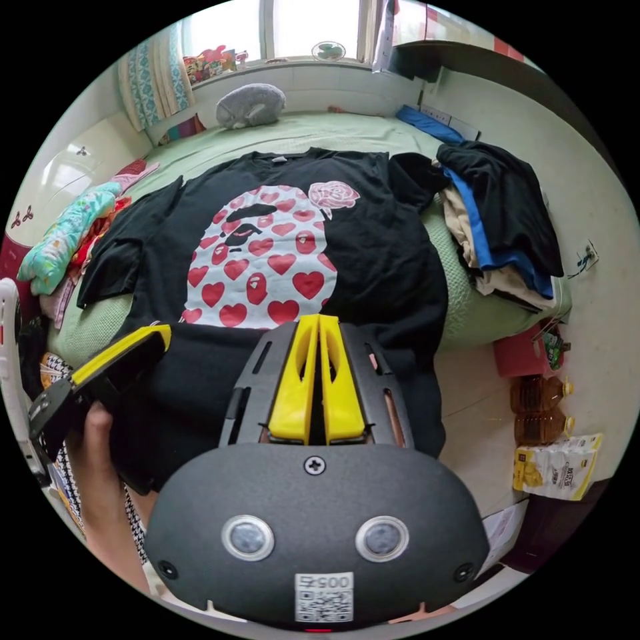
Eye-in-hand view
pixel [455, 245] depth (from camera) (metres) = 0.234
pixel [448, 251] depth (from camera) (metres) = 0.229
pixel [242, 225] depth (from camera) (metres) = 0.253
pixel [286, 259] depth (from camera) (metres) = 0.221
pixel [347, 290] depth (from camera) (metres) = 0.209
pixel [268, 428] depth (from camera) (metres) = 0.060
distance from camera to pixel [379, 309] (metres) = 0.208
